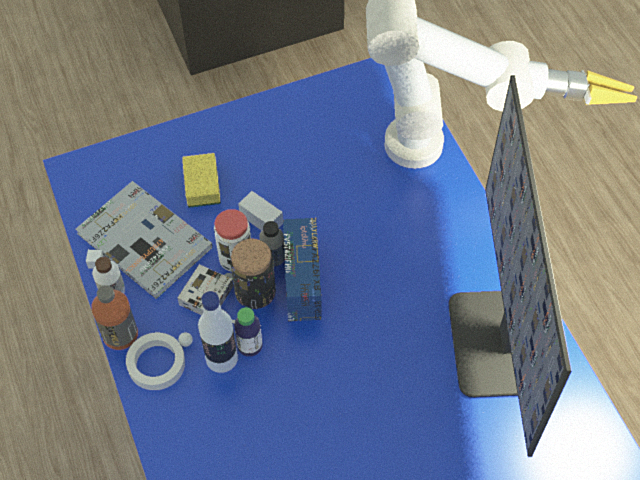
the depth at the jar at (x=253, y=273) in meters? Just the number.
1.9

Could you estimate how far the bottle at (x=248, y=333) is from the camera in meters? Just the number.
1.9

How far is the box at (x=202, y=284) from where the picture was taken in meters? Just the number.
2.0

